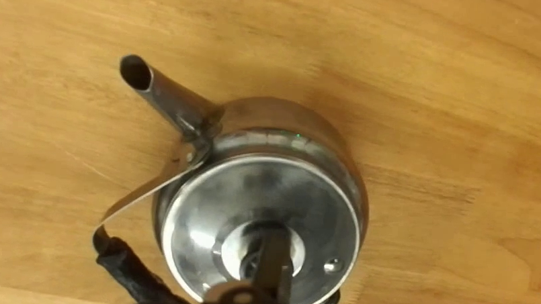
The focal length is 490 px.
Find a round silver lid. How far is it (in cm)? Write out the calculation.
Location: (256, 189)
Edges: (164, 218), (360, 243)
Size in the image = sqrt((360 - 164)^2 + (243 - 218)^2) = 198 px
Real size ≈ 8.7 cm
Depth = focal length * real size / size in the image = 490 * 8.7 / 198 = 21.5 cm
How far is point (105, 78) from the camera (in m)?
0.26
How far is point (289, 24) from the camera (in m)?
0.26
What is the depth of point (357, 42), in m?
0.27
